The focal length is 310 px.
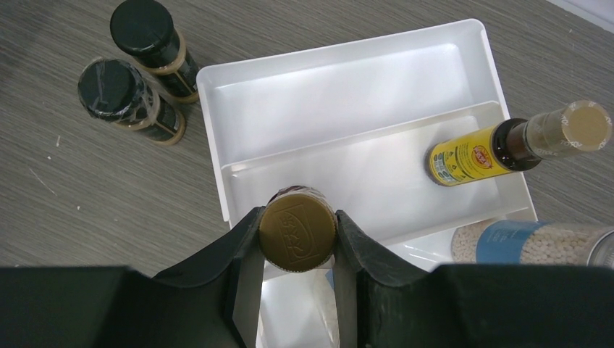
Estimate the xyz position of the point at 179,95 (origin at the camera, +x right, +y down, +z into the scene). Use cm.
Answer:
(-11.4, -7.6, 28.8)

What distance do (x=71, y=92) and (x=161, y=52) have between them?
0.508 feet

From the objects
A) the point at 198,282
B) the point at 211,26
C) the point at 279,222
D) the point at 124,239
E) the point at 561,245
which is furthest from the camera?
the point at 211,26

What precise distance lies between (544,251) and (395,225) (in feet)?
0.406

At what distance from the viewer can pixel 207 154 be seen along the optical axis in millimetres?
303

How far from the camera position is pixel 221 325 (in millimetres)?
71

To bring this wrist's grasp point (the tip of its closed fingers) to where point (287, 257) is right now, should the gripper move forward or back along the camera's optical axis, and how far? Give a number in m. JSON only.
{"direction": "back", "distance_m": 0.035}

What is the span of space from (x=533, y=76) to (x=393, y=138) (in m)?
0.173

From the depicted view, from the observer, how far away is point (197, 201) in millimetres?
298

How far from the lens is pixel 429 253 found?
0.303m

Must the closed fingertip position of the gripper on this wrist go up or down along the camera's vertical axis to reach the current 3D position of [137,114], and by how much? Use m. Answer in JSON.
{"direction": "up", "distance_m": 0.060}

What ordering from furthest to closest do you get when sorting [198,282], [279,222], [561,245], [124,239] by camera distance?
[124,239] > [561,245] > [279,222] > [198,282]

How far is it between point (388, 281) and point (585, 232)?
190mm

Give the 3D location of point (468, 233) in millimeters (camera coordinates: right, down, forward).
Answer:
(150, 51, 283)

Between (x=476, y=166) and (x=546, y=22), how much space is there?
236 mm

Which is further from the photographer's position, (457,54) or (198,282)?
(457,54)

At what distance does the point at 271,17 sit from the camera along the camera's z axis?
1.053 feet

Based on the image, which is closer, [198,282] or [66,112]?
[198,282]

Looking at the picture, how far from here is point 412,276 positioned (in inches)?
2.79

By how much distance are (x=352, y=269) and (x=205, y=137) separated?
257 mm

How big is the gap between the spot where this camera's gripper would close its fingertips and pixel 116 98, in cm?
14.4

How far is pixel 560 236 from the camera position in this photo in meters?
0.195

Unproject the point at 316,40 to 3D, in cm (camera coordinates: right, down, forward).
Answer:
(1.3, -14.2, 32.2)

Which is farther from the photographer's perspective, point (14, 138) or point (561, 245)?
point (14, 138)

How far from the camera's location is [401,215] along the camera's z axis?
305 mm

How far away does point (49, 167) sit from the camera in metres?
0.293

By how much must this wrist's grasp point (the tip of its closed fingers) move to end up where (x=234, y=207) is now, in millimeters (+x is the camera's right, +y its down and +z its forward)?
(-60, 10, 142)
